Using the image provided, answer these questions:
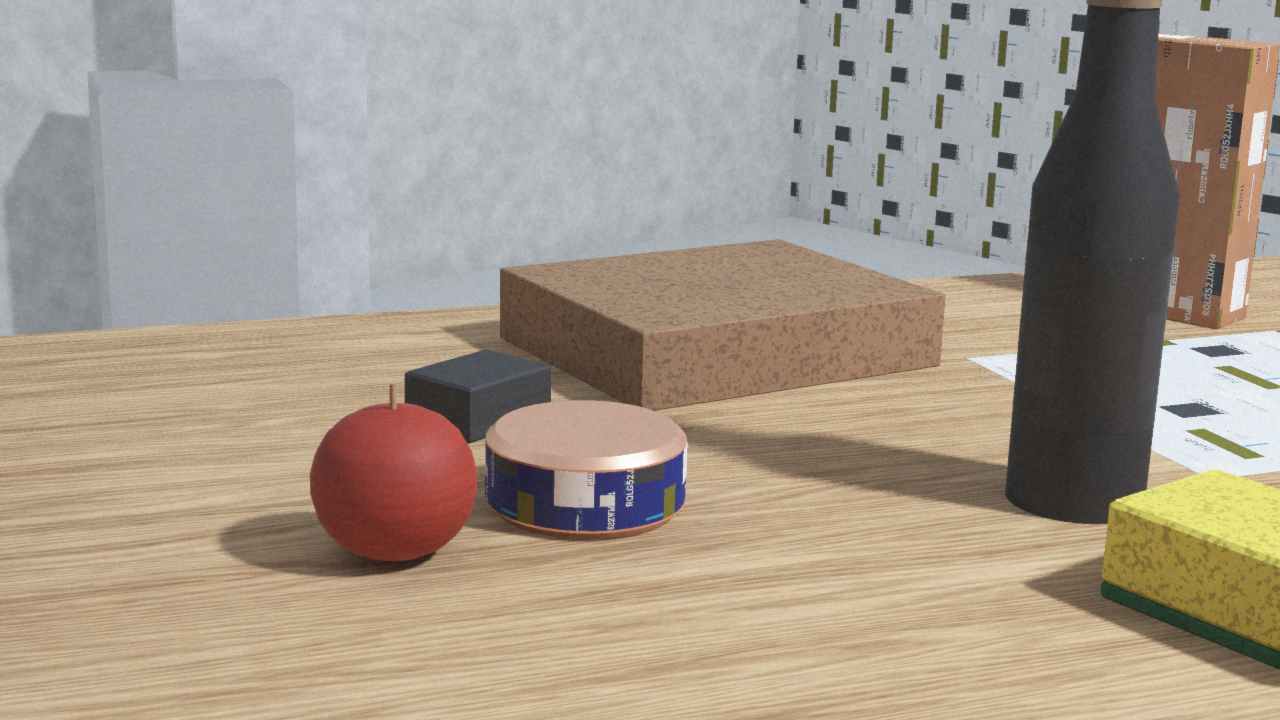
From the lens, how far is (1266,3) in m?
4.130

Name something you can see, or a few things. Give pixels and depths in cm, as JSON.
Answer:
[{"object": "block", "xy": [478, 389], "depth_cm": 82.1}, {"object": "can", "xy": [585, 469], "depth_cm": 70.2}]

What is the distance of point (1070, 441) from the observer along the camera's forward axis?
0.738m

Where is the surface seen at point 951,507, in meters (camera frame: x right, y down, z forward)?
(0.135, 0.064, 0.761)

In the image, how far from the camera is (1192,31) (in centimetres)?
427.7

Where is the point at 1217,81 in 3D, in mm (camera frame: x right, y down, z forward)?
(341, -165, 1040)

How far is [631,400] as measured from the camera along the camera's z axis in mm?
885

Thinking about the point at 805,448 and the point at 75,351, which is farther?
the point at 75,351

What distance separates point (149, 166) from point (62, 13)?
640mm

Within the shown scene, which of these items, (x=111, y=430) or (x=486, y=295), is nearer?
(x=111, y=430)

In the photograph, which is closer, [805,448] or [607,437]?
[607,437]

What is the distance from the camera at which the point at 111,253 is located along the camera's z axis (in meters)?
3.180

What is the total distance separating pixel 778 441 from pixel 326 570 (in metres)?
0.253

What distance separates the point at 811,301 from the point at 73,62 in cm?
303.7

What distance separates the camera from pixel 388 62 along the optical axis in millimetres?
4185

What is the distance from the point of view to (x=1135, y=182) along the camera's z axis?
2.325 ft

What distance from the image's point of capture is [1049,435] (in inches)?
29.22

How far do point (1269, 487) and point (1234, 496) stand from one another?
2.1cm
